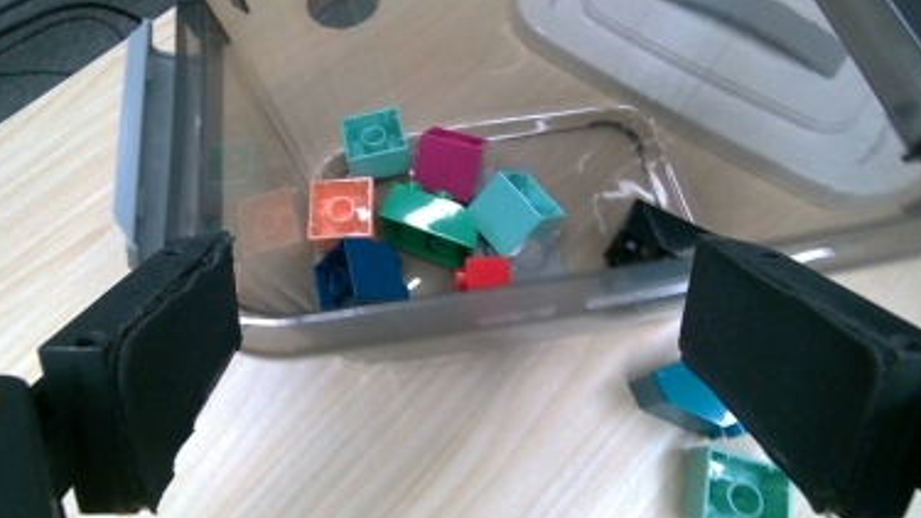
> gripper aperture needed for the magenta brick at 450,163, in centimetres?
3 centimeters
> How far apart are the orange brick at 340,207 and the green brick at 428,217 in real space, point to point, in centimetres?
5 centimeters
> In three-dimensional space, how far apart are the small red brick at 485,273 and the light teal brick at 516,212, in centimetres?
3 centimeters
